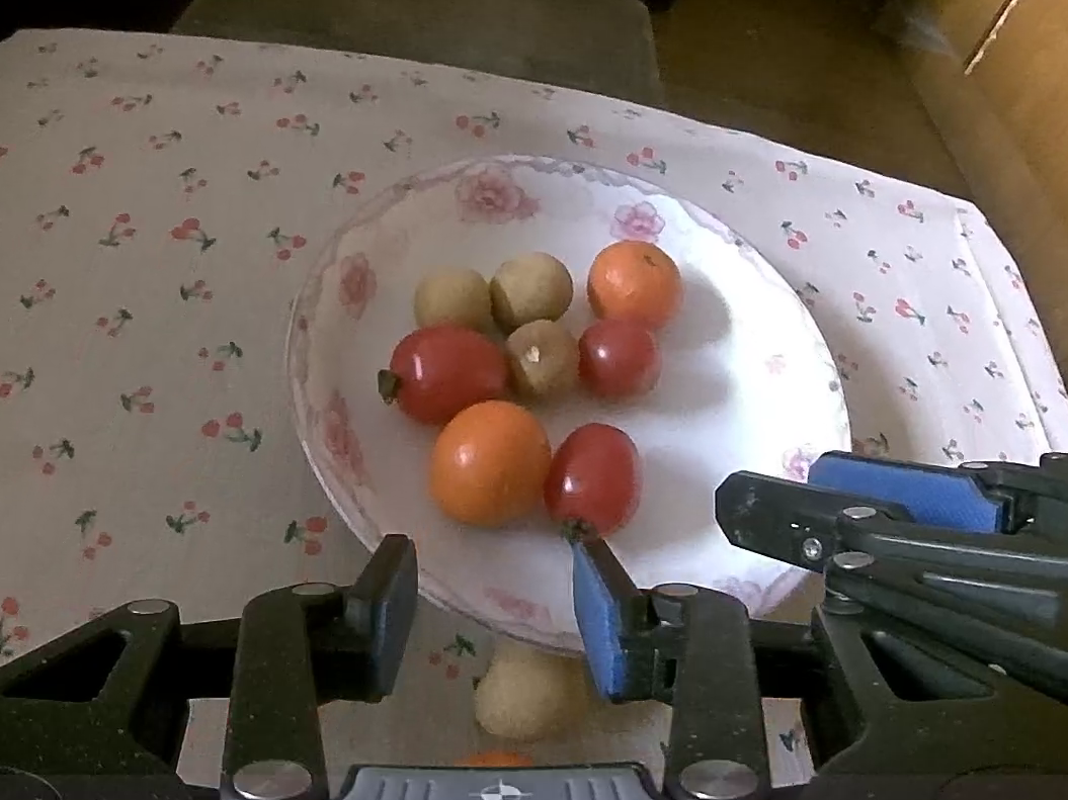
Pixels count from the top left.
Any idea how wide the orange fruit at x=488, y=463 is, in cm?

3.3 cm.

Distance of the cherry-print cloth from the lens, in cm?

20.8 cm.

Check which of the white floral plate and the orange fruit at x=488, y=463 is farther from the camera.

The white floral plate.

